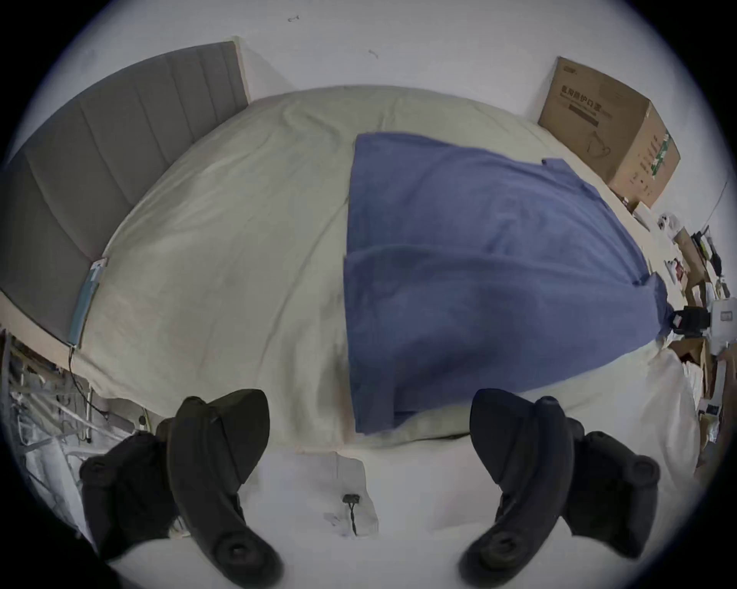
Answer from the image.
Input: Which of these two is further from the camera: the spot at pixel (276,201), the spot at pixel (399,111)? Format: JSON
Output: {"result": "spot at pixel (399,111)"}
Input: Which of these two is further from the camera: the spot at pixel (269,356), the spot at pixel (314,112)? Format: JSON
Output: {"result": "spot at pixel (314,112)"}
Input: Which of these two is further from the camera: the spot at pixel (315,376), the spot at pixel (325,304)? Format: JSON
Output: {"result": "spot at pixel (325,304)"}
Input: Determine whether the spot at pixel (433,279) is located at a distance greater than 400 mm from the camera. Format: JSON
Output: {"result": false}
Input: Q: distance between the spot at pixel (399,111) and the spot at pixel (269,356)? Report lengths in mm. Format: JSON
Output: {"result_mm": 585}
